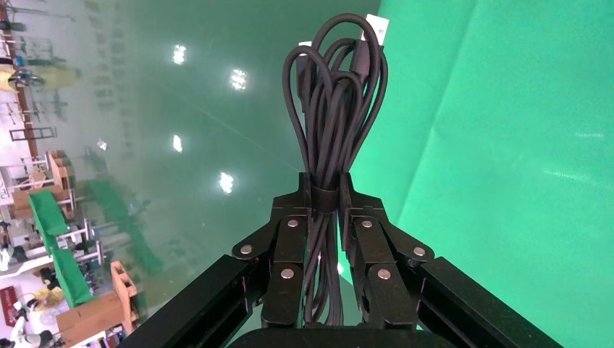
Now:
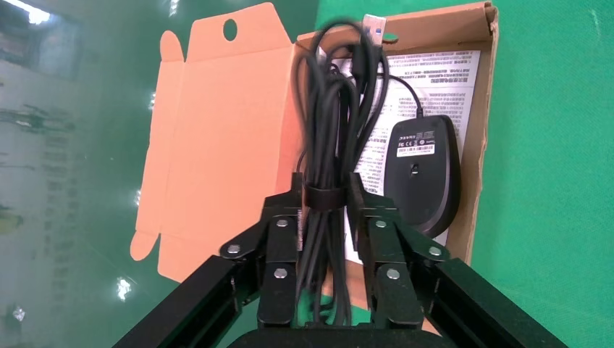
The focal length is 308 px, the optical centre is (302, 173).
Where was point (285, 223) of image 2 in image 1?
on the gripper
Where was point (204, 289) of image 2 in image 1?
on the gripper
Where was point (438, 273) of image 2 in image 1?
on the gripper
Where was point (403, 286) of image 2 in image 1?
on the gripper
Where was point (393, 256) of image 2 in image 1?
on the gripper
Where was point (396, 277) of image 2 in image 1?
on the gripper
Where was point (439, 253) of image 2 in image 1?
on the gripper
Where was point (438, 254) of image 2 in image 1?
on the gripper
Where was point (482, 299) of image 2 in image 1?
on the gripper
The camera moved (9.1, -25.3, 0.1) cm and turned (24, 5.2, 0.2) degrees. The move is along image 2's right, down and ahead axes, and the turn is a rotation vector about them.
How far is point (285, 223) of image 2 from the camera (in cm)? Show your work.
Same point in image 1: it moves with the camera, so can't triangulate
Depth ~ 11.6 cm
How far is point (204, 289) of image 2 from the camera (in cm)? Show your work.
Same point in image 1: it moves with the camera, so can't triangulate
Depth ~ 8.8 cm
